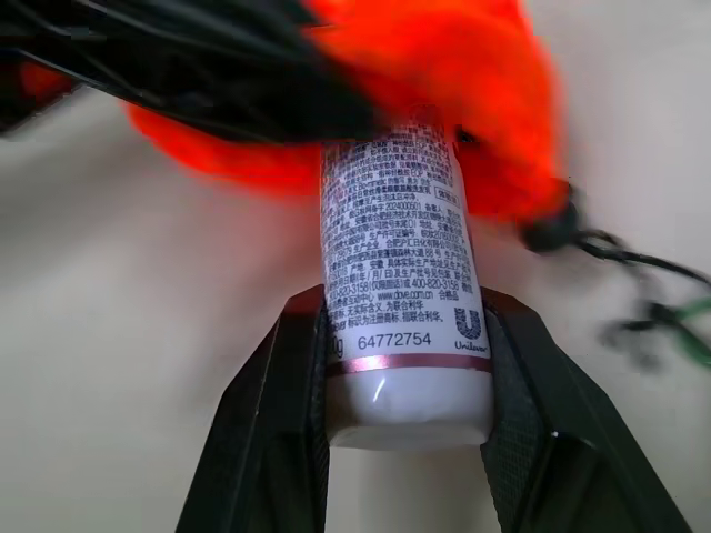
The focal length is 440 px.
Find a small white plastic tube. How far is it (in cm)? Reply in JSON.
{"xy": [408, 371], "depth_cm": 6.6}
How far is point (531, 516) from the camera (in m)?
0.064
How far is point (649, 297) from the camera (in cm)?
12.5
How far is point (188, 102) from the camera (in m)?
0.083
